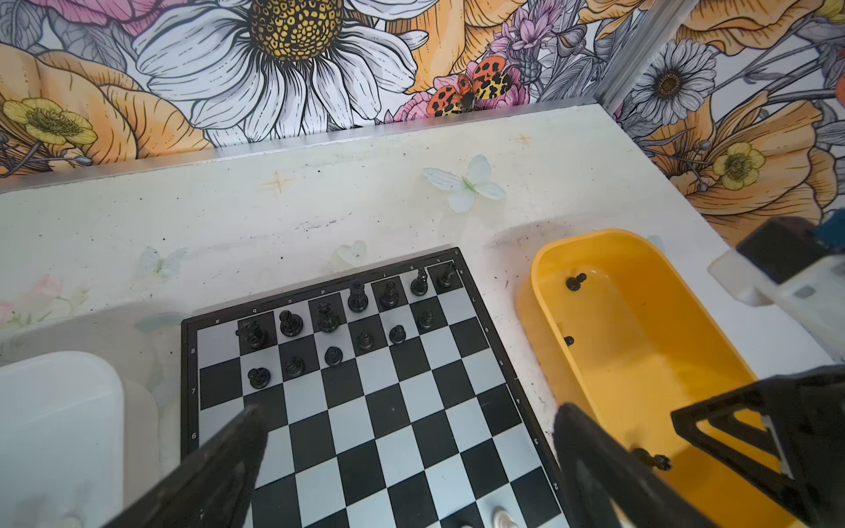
If the camera turned away from the yellow tray at (649, 358) by mistake, from which edge of the view would the yellow tray at (649, 358) leave, right or left? -> right
Would rotating the camera to the left push the yellow tray at (649, 358) further from the centre of view? -> yes
To set a cup down as far from the black pawn at (259, 375) as possible, which side of the image should it go on, right or left? -> right
